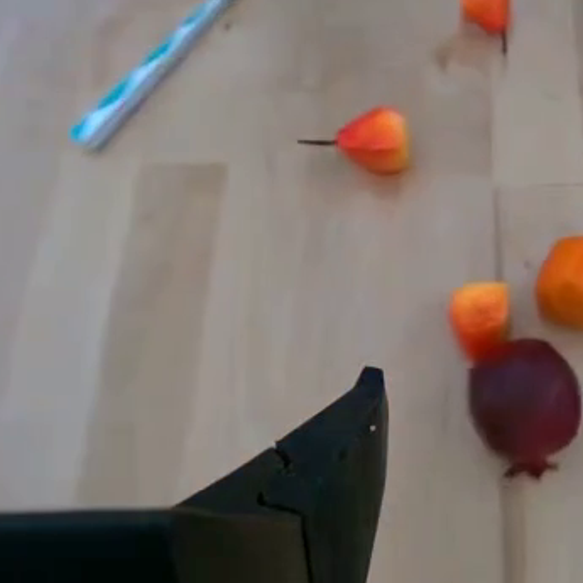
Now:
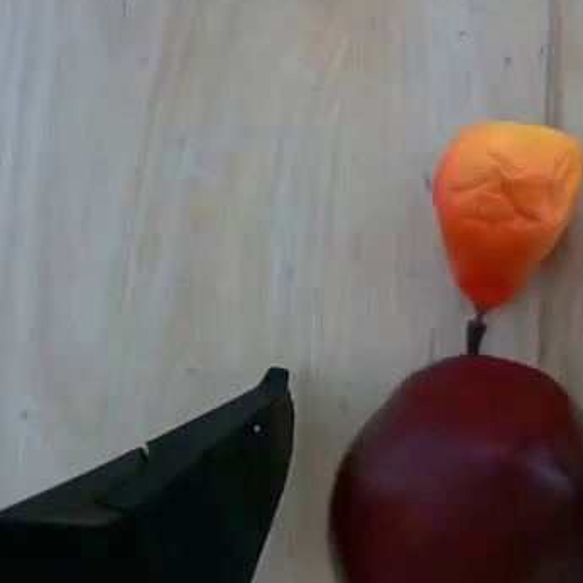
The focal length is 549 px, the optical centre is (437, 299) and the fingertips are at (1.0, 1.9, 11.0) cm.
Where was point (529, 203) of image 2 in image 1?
[490, 315]
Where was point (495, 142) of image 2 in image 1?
[473, 294]
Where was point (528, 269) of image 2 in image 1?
[493, 342]
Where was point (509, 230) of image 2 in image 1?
[482, 327]
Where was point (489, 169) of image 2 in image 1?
[471, 305]
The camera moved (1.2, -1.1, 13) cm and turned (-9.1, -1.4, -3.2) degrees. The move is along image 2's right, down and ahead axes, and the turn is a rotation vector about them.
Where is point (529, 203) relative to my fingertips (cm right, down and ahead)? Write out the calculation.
Same point in image 1: (490, 315)
Lens distortion: small
With the camera's turn undone = (490, 315) rotated by (9.1, 1.4, 3.2) degrees = (506, 231)
Disparity in y = 231 − 203 = 28 px
Pixels from centre = 231 − 299 = -68 px
Depth = (focal length × move down − pixels from centre × move ahead) / disparity = (549 × (-1.1) − (-68) × 13) / 28 = (-603.9 − (-884)) / 28 = 280.1 / 28 = 10.0 cm
Right of the camera = (x − centre x) × depth / focal length = (529 − 437) × 10.0 / 549 = 1.7 cm
Down from the camera = (y − centre y) × depth / focal length = (203 − 299) × 10.0 / 549 = -1.7 cm
From the fingertips = (right, down, depth) − fingertips = (1.7, -1.7, 10.0) − (1.0, 1.9, 11.0) = (0.7, -3.6, -1.0) cm
Between the fingers? no
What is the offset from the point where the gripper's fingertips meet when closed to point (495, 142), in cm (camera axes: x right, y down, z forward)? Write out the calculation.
Same point in image 1: (473, 294)
Lens distortion: small
With the camera's turn undone = (473, 294) rotated by (9.1, 1.4, 3.2) degrees = (490, 208)
Disparity in y = 208 − 142 = 66 px
Pixels from centre = 208 − 299 = -91 px
Depth = (focal length × move down − pixels from centre × move ahead) / disparity = (549 × (-1.1) − (-91) × 13) / 66 = (-603.9 − (-1183)) / 66 = 579.1 / 66 = 8.8 cm
Right of the camera = (x − centre x) × depth / focal length = (495 − 437) × 8.8 / 549 = 0.9 cm
Down from the camera = (y − centre y) × depth / focal length = (142 − 299) × 8.8 / 549 = -2.5 cm
From the fingertips = (right, down, depth) − fingertips = (0.9, -2.5, 8.8) − (1.0, 1.9, 11.0) = (-0.1, -4.4, -2.2) cm
Between the fingers? no
